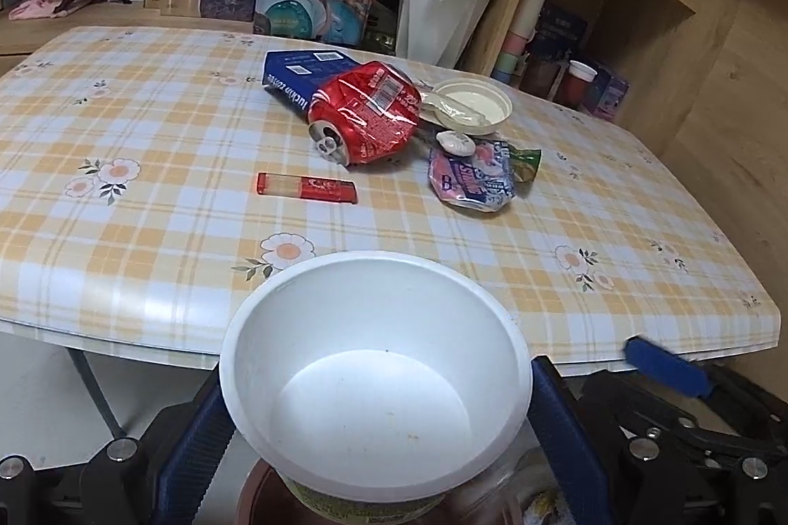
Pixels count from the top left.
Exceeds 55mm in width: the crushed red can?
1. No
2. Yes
2
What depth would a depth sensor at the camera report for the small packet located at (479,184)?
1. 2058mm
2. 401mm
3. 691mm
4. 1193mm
2
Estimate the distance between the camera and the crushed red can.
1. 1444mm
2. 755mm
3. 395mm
3
